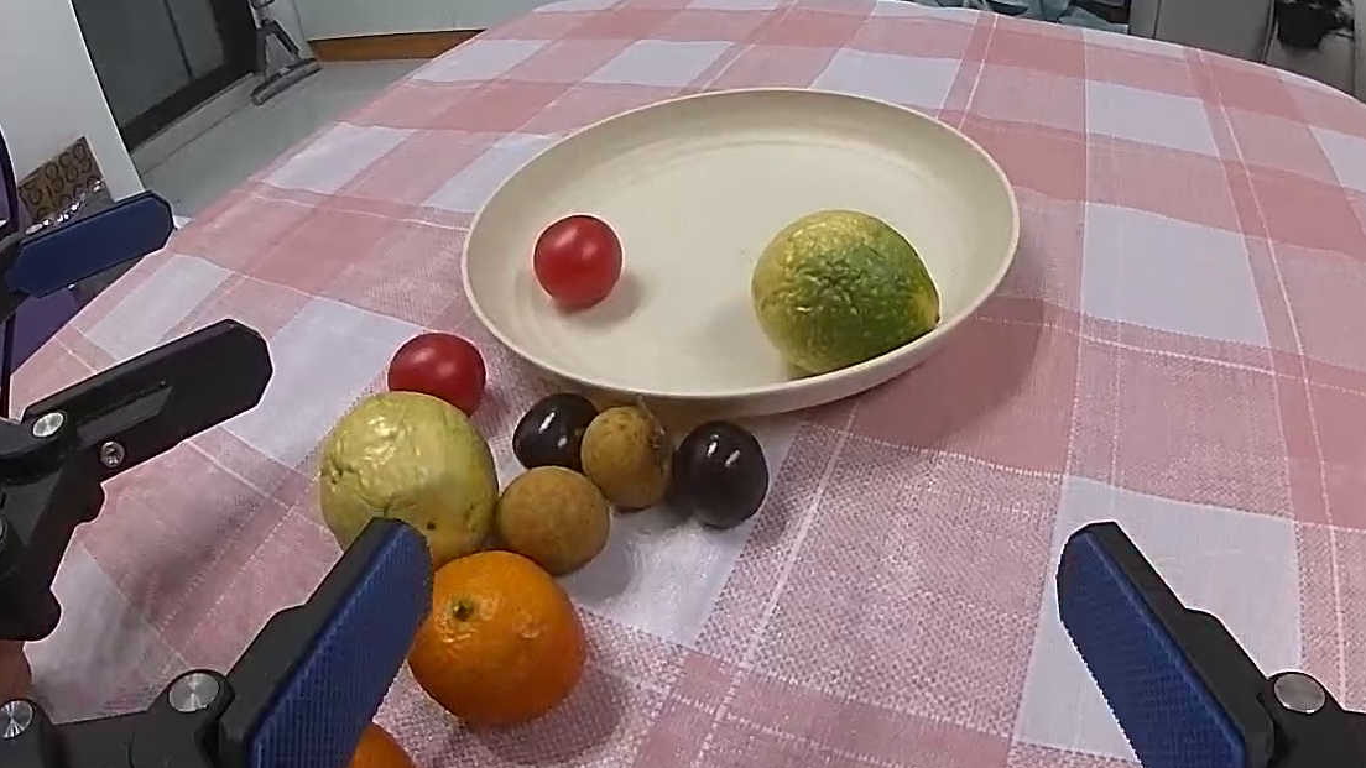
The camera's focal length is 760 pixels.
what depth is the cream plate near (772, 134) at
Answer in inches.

13.4 in.

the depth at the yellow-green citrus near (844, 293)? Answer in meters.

0.198 m.

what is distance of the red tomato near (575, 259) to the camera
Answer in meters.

0.251 m.

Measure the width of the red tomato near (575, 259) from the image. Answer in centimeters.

3.2 cm.

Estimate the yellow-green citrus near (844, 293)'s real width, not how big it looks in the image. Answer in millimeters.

48 mm.

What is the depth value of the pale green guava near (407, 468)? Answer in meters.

0.159 m.

